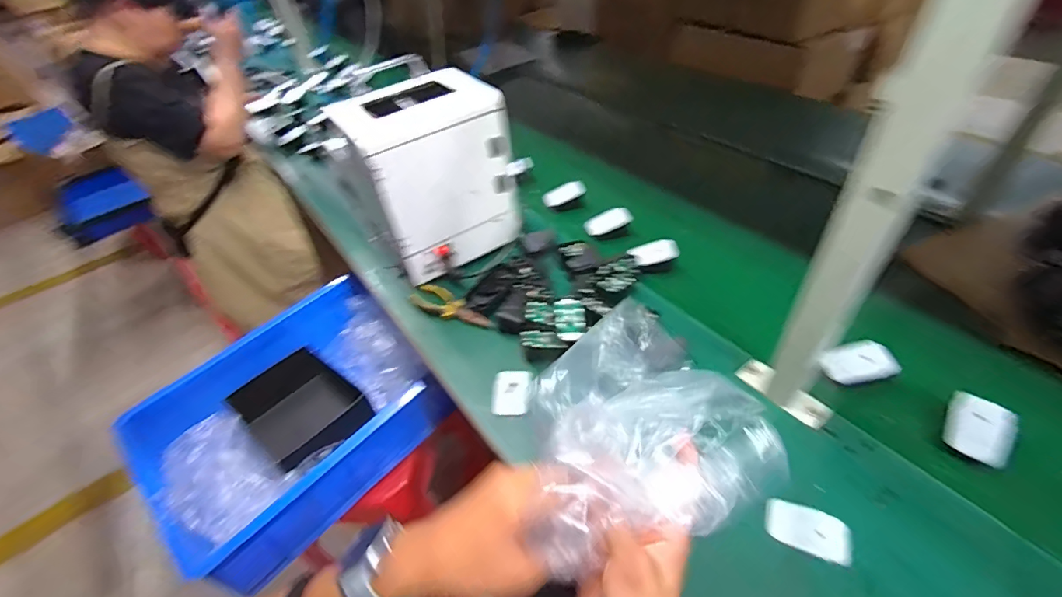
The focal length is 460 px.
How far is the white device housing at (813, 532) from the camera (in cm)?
46.3
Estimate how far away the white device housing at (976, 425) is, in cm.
50.9
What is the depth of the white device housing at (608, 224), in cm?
83.1
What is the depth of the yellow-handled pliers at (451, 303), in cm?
73.4
